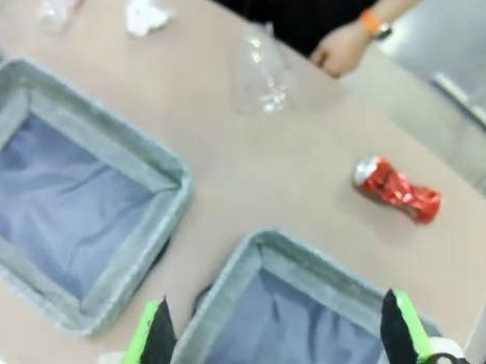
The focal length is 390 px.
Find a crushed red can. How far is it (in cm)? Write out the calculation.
Location: (377, 178)
Endpoints: (388, 203), (405, 176)
Apparent size = √((405 - 388)² + (203 - 176)²) = 32 px
Actual size ≈ 4.3 cm
Distance = focal length · actual size / apparent size = 390 · 4.3 / 32 = 52.4 cm
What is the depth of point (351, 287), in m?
0.437
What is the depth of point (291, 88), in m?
0.548
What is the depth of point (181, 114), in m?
0.500
